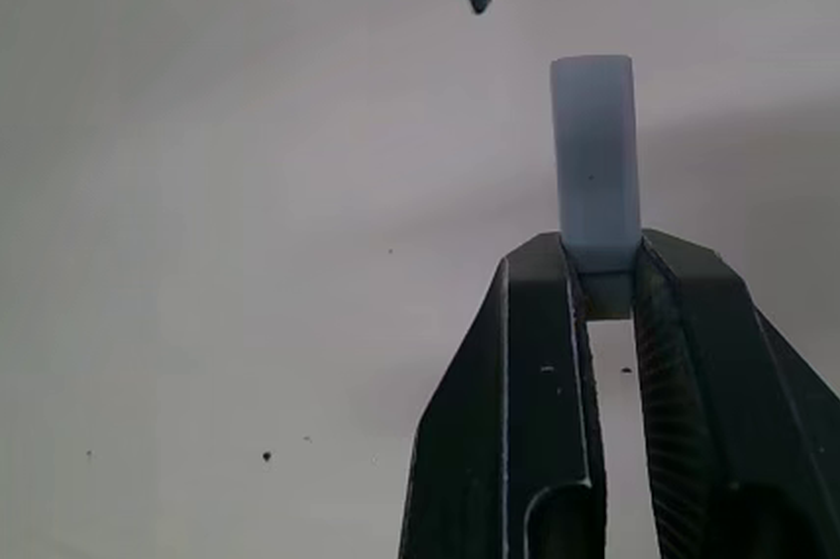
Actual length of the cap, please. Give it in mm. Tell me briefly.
In real life, the cap is about 27 millimetres long.

